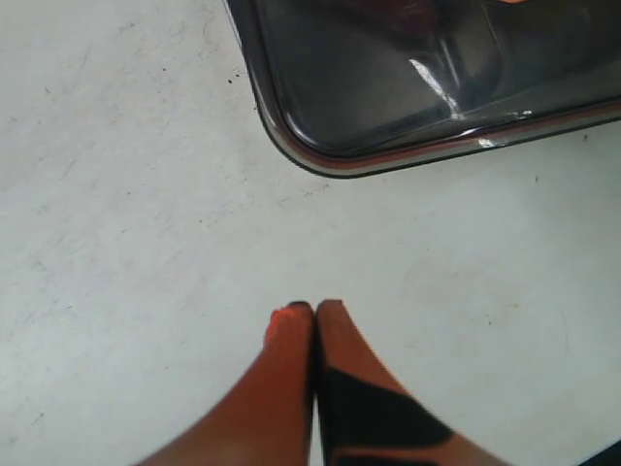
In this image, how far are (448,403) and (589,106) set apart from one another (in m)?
0.187

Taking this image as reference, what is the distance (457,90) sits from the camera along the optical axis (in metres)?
0.290

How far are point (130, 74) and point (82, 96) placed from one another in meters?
0.034

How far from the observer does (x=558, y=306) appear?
0.970ft

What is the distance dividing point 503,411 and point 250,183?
0.687ft

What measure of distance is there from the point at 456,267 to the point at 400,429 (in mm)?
246

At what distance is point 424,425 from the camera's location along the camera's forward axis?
0.067 metres

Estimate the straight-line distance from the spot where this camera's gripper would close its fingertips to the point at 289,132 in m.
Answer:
0.136

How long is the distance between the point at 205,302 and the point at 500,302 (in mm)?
184

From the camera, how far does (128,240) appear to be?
1.000 feet

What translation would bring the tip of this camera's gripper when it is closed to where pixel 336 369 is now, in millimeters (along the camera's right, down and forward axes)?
(3, -4, -35)

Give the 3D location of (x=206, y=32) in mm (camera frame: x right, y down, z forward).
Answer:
(-65, -114, 306)

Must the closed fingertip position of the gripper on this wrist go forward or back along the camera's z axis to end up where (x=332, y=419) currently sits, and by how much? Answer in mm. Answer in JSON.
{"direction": "back", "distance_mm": 49}

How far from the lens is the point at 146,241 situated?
30.4 cm

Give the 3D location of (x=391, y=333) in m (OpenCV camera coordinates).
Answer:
(0.052, 0.076, 0.298)

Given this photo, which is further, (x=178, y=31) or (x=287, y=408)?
(x=178, y=31)

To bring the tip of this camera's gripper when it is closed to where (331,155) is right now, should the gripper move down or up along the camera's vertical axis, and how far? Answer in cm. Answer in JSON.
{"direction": "up", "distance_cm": 5.9}

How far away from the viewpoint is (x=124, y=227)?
305 millimetres

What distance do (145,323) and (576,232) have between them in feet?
0.899

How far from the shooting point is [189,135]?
30.5 cm

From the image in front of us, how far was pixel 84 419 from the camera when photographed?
30.3 centimetres

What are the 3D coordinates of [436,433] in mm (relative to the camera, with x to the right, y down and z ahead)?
(17, 30, 65)

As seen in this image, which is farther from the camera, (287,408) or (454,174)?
(454,174)

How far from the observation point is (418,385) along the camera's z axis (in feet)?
0.975

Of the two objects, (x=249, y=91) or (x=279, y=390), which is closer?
(x=279, y=390)
